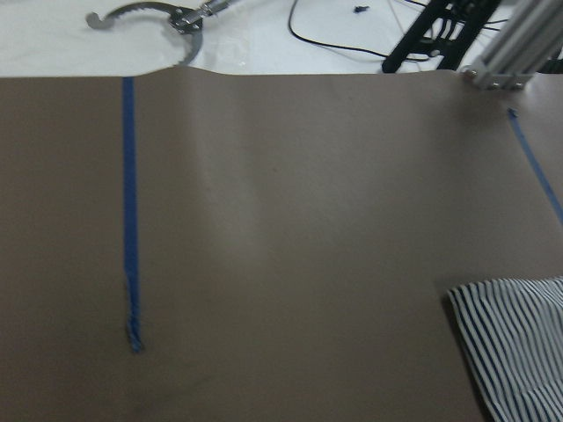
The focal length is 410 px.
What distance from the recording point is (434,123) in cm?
42.5

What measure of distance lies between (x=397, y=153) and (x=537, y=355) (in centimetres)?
20.7

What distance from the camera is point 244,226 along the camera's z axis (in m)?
0.331

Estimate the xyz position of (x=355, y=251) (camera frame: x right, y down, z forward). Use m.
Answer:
(0.061, 0.032, 0.339)

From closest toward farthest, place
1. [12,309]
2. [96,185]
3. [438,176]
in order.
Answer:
[12,309] < [96,185] < [438,176]

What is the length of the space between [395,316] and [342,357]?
5.5cm

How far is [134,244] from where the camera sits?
0.307m

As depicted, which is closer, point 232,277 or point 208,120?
point 232,277

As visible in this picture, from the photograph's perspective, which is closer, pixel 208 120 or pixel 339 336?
pixel 339 336

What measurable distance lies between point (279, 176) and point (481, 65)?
27.2 cm

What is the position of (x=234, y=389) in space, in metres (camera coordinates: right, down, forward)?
(-0.032, 0.118, 0.273)

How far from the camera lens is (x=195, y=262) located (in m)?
0.309

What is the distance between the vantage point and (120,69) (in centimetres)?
51.2

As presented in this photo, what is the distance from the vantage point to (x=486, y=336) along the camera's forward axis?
12.60 inches

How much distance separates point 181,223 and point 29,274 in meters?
0.109

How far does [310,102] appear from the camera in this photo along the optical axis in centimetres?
40.9

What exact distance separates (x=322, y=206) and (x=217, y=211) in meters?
0.090

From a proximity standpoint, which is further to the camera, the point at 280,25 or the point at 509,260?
the point at 280,25

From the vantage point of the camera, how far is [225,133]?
0.371 metres

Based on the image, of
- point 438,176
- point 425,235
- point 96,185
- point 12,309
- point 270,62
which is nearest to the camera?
point 12,309

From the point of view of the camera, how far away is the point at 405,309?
0.322 metres

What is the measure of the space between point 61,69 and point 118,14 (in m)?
0.111

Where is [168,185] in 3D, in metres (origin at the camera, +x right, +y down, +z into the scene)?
(-0.093, -0.022, 0.335)
